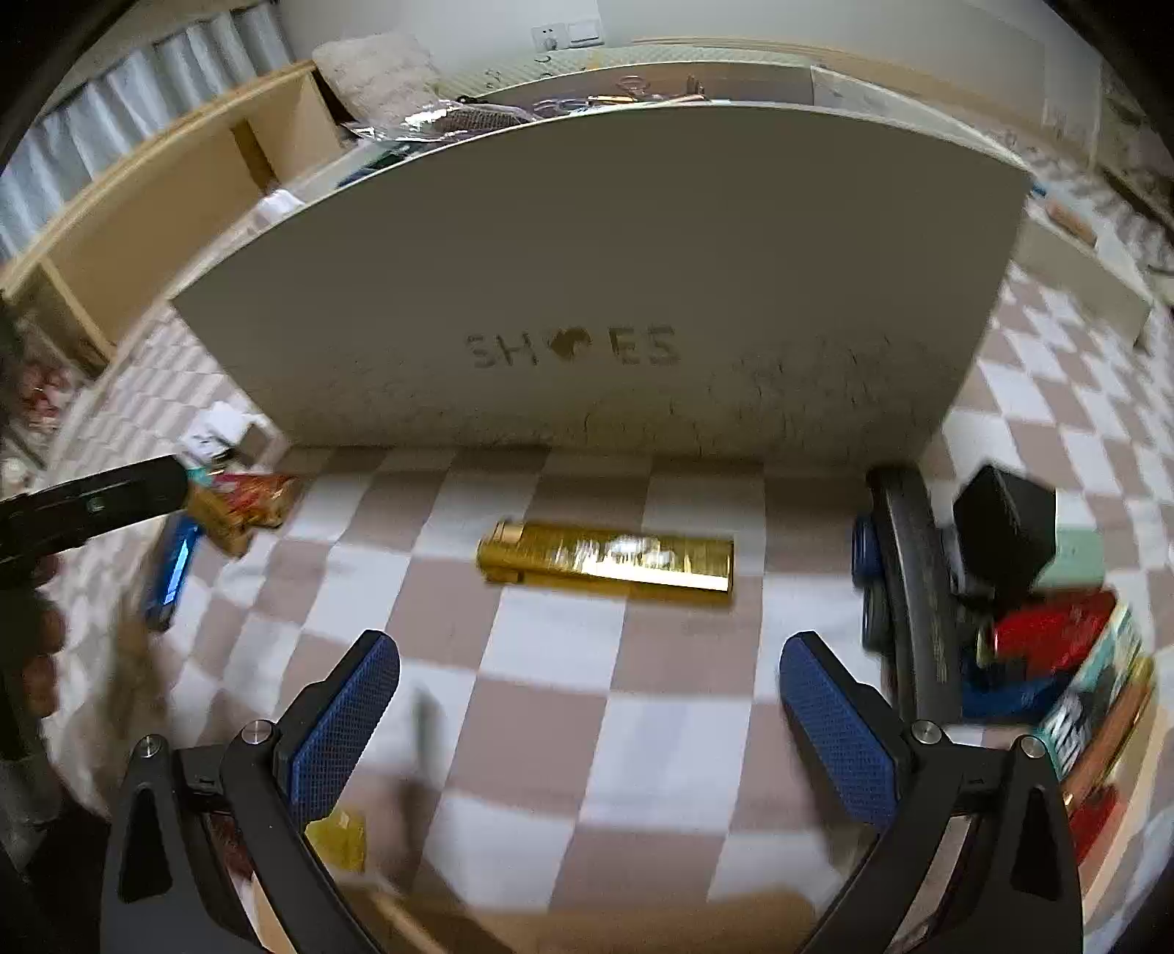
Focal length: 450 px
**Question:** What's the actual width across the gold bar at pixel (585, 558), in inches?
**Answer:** 0.7 in

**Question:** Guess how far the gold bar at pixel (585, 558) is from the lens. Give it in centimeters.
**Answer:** 13.3 cm

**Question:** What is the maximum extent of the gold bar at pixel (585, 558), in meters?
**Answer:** 0.078 m

